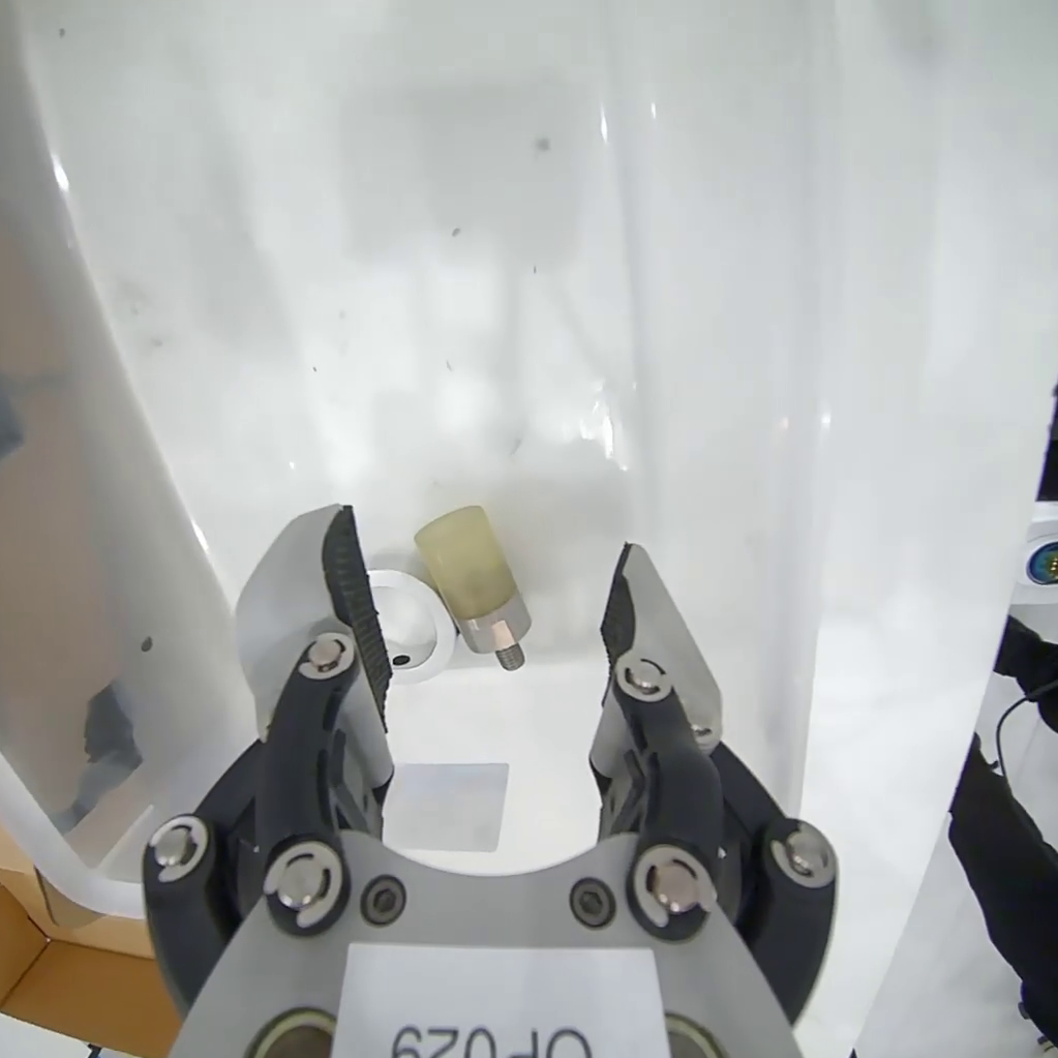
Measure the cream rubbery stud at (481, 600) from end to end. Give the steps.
Actual size ≈ 6.3 cm
Opposite edges: (443, 515), (512, 669)
Size in pixels = √((512 − 443)² + (669 − 515)²) = 169 px
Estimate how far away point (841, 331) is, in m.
0.137
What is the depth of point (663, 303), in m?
0.141
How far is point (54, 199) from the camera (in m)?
0.147
